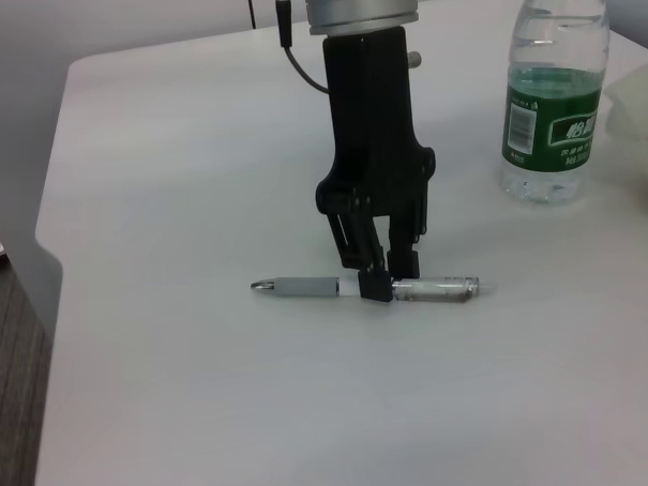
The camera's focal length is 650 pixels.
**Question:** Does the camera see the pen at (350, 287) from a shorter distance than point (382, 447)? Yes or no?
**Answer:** No

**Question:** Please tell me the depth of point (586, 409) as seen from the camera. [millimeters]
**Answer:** Around 312 mm.

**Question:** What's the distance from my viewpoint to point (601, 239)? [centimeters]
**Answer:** Maybe 41.8 cm.

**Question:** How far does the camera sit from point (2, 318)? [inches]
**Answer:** That's 63.1 in.

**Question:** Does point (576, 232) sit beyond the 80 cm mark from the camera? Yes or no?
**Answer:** No

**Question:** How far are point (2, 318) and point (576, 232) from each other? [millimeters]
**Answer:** About 1521 mm apart.

